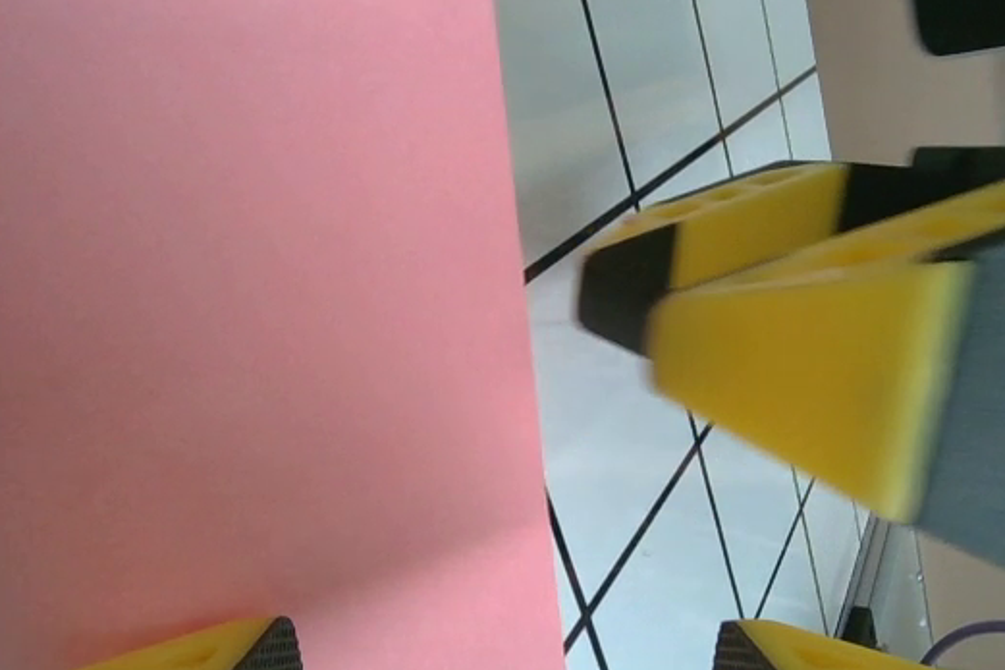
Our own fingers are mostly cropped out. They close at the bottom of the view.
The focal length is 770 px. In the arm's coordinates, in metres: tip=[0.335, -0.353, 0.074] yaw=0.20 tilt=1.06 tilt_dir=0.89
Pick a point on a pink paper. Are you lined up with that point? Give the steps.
Pink paper: at (85, 292)
Going straight down, the gripper lands at: (330, 623)
Gap right in the image ≈ -0.038 m
Gap up in the image ≈ 0.042 m
Image right, in the arm's axes = (cos(yaw), sin(yaw)) = (cos(0.20), sin(0.20)) = (0.980, 0.199)
Image up, in the arm's axes = (-sin(yaw), cos(yaw)) = (-0.199, 0.980)
Move = gap right × image right + gap up × image up = -0.038 × (0.980, 0.199) + 0.042 × (-0.199, 0.980) = (-0.046, 0.034) m
Target = tip + move = (0.335, -0.353) + (-0.046, 0.034) = (0.289, -0.319) m
Length of the move = √((-0.046)² + 0.034²) = 0.057 m
Lined up (within 0.02 m)? 0.057 ≥ 0.02, so no
